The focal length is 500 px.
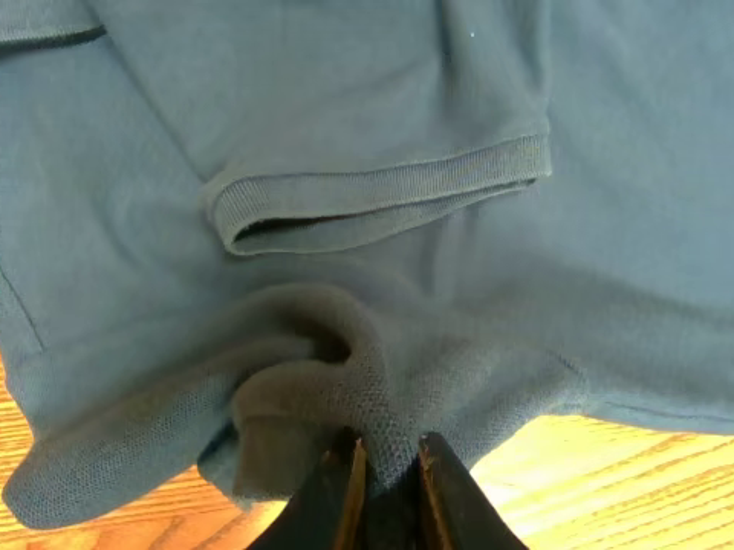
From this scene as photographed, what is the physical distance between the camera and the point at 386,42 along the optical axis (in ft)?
0.748

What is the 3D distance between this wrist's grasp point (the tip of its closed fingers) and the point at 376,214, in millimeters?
145

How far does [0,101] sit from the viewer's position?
0.221 meters

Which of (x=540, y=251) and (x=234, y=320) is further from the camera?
(x=540, y=251)

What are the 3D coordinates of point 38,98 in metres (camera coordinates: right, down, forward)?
(-0.143, -0.077, 0.223)

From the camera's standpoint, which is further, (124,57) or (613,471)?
(613,471)

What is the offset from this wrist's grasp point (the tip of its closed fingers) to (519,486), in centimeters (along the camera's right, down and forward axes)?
(7.4, 7.6, 15.7)

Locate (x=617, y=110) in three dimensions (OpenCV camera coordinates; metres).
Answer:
(0.126, -0.083, 0.243)

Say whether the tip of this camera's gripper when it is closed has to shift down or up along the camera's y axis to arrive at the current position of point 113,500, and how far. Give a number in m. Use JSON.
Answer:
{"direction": "down", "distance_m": 0.054}

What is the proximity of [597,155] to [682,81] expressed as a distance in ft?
0.203

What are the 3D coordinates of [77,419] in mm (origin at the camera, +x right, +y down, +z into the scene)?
(-123, 62, 218)

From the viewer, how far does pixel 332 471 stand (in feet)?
0.241

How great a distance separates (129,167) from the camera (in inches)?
8.85

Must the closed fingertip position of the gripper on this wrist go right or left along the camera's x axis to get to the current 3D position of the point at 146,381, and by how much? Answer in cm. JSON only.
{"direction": "left", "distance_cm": 9.9}

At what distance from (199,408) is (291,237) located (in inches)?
3.19

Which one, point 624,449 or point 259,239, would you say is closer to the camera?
point 259,239

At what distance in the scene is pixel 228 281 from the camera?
0.228 metres

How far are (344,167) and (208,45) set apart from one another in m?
0.080

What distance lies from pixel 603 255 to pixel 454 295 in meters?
0.081

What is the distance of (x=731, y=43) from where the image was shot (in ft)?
0.812

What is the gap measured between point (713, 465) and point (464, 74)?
9.80 inches

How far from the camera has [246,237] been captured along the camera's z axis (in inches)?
8.82

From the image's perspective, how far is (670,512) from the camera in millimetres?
260

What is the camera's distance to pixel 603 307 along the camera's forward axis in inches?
9.62

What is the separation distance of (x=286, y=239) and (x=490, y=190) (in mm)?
96
